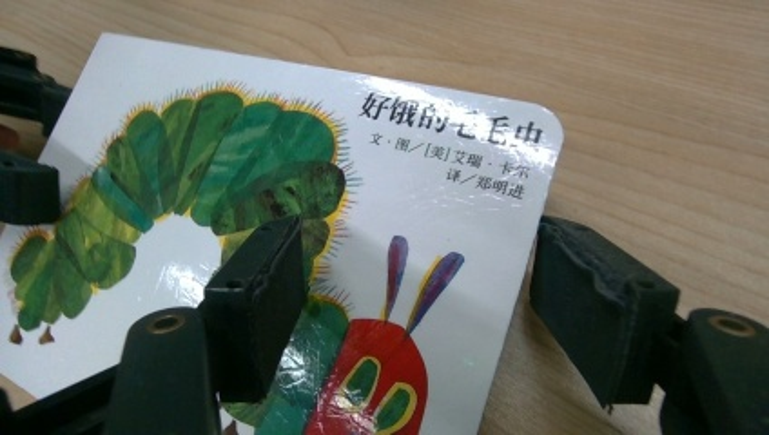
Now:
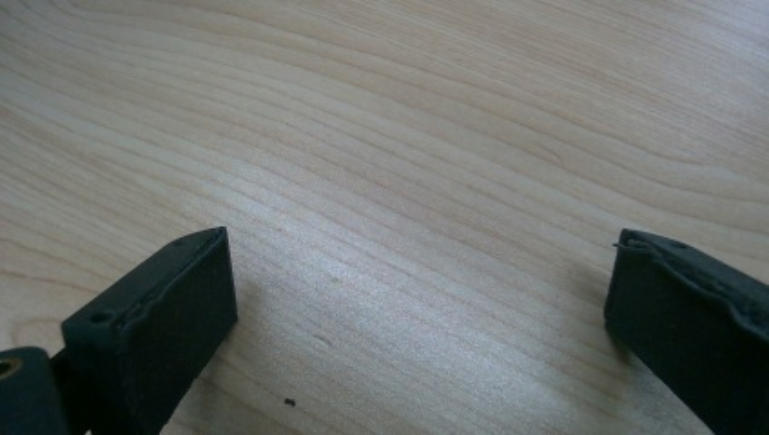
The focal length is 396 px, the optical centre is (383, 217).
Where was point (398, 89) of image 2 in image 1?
[633, 153]
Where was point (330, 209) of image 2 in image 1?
hidden
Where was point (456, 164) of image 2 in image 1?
[715, 234]
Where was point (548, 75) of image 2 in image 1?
out of view
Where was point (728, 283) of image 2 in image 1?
on the gripper
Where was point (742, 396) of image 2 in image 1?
on the gripper
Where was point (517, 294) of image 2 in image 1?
out of view
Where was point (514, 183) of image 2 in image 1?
out of view
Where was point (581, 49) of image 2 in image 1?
out of view
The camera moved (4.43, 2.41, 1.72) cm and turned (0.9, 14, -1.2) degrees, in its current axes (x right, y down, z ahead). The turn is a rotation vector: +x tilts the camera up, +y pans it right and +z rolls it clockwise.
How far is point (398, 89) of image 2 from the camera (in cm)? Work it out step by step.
Same point in image 1: (633, 153)
Lens distortion: small
With the camera's turn undone = (633, 153) rotated by (-0.9, -14, 1.2) degrees = (514, 170)
Parallax in x = 514 - 398 = 116 px
Pixels from centre = 514 - 383 = 131 px
Depth = (focal length * move right - pixels from centre * move ahead) / parallax = (396 * 4.43 - 131 * 1.72) / 116 = (1754.28 - 225.32) / 116 = 1528.96 / 116 = 13.2 cm
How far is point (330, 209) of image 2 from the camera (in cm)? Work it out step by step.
Same point in image 1: hidden, so can't triangulate
Estimated depth ≈ 10.9 cm
